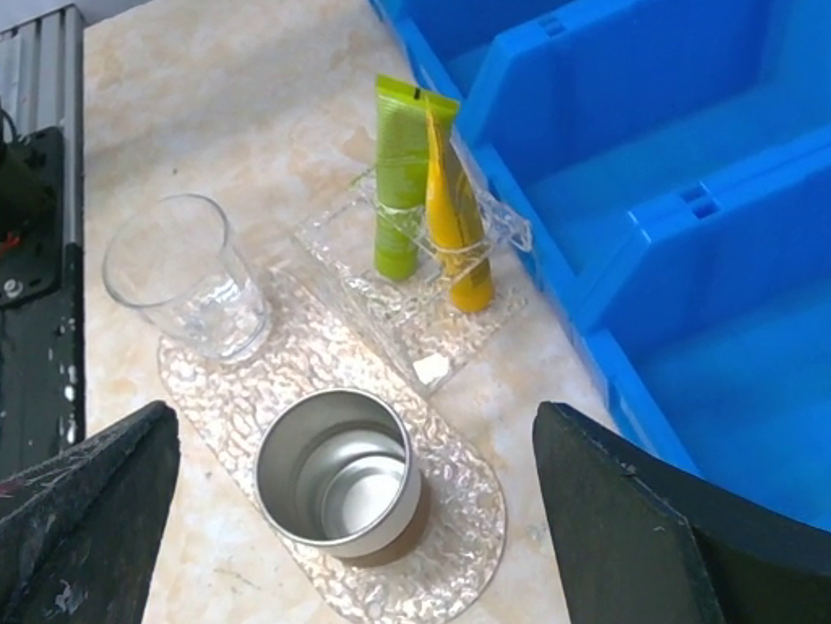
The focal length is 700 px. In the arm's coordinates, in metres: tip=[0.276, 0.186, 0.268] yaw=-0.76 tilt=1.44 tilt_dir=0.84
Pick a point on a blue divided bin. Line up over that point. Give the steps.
Blue divided bin: at (825, 327)
Spot straight below the gripper: (477, 621)
Error right in the image ≈ 0.207 m
Error up in the image ≈ 0.143 m
Image right, in the arm's axes = (cos(yaw), sin(yaw)) = (cos(-0.76), sin(-0.76)) = (0.725, -0.689)
Image up, in the arm's axes = (-sin(yaw), cos(yaw)) = (0.689, 0.725)
Move = error right * image right + error up * image up = 0.207 * (0.725, -0.689) + 0.143 * (0.689, 0.725) = (0.249, -0.039) m
Target = tip + move = (0.276, 0.186) + (0.249, -0.039) = (0.525, 0.147) m
Length of the move = sqrt(0.249^2 + (-0.039)^2) = 0.252 m
Lined up before the move (within 0.02 m)? 0.252 >= 0.02, so no
